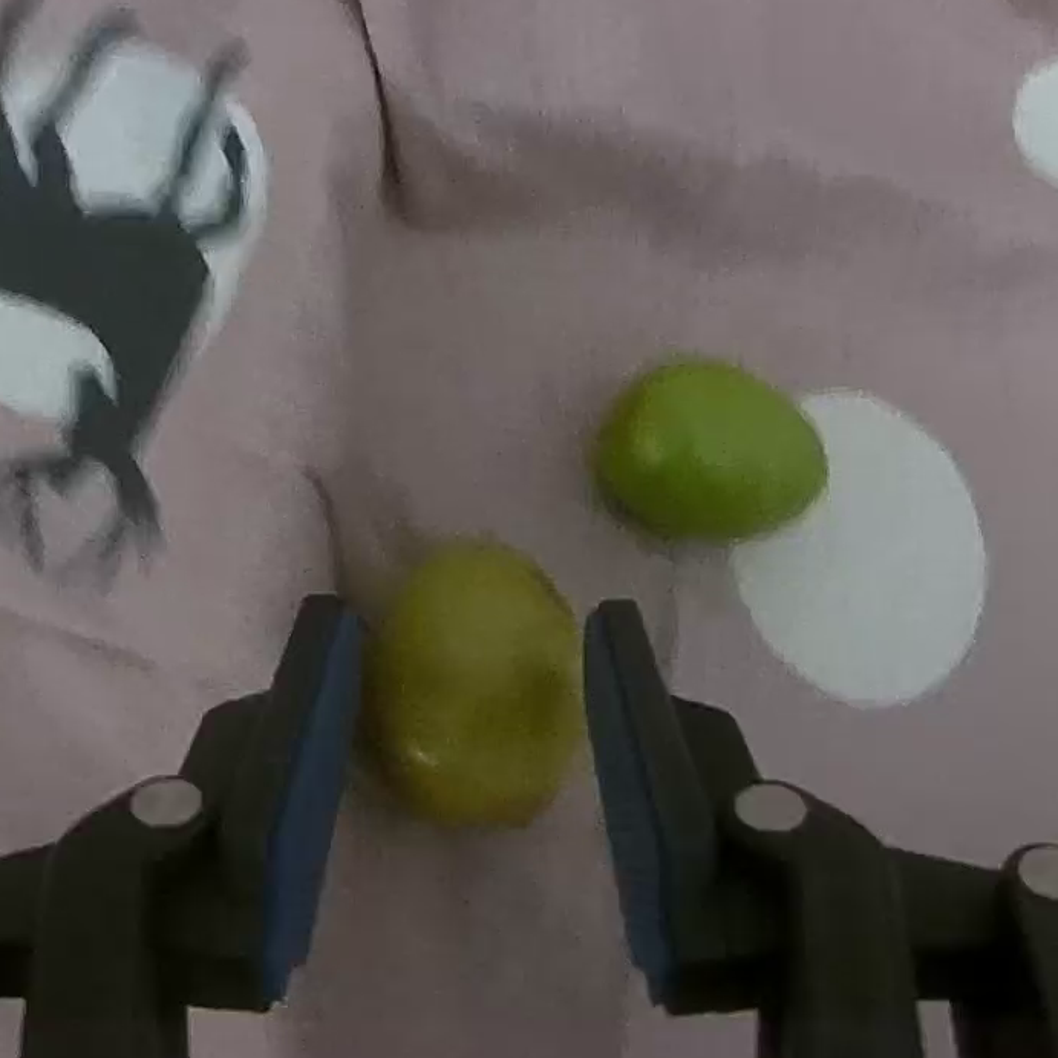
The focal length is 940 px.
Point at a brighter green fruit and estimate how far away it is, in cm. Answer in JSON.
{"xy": [711, 449], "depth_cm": 15.8}
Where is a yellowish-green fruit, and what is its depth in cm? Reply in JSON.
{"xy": [473, 686], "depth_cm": 12.4}
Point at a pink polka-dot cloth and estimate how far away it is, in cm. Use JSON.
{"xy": [792, 35], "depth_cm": 20.2}
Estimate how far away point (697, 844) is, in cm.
7.4
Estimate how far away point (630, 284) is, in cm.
19.7
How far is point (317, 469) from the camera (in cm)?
13.4
